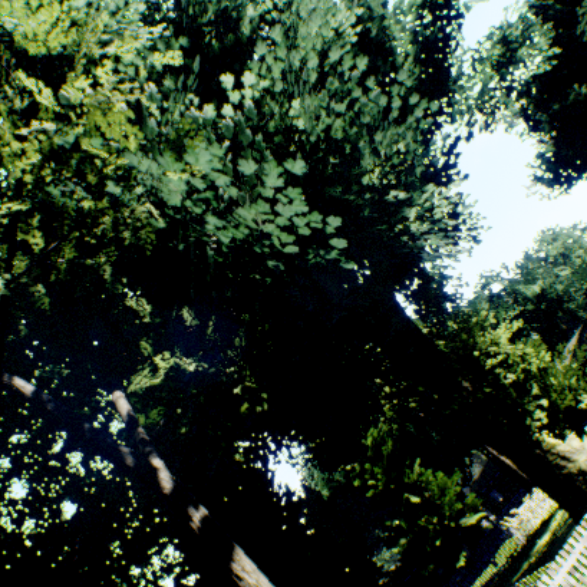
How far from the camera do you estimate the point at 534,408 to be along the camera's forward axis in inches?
600

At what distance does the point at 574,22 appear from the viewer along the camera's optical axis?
42289 mm

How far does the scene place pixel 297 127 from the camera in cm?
1614

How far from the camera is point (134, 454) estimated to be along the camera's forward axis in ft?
27.4

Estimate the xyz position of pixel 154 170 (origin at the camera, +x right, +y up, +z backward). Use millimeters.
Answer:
(-3627, 3173, -11850)

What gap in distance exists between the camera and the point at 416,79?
2753 centimetres

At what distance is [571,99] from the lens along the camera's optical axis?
122 ft

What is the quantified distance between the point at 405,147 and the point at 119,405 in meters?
13.1

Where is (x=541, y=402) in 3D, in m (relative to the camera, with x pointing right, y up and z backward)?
(7.85, -3.49, -14.87)

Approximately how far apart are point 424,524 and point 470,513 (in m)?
4.65

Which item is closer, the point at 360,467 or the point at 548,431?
the point at 548,431

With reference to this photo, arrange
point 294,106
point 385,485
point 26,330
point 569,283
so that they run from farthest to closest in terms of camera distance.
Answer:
point 569,283, point 385,485, point 294,106, point 26,330

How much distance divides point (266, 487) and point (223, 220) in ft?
71.8

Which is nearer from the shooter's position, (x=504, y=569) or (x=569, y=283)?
(x=504, y=569)

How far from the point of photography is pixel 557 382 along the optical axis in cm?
1556

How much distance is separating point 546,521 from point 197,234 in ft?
96.1

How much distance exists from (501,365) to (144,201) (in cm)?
1293

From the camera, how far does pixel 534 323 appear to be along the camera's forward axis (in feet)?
210

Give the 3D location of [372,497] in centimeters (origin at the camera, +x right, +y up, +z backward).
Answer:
(787, -2067, -4603)

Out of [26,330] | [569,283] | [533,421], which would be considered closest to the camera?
[26,330]

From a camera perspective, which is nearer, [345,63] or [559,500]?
[345,63]

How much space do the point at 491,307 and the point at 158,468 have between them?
59.4 metres

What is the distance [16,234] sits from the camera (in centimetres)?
861
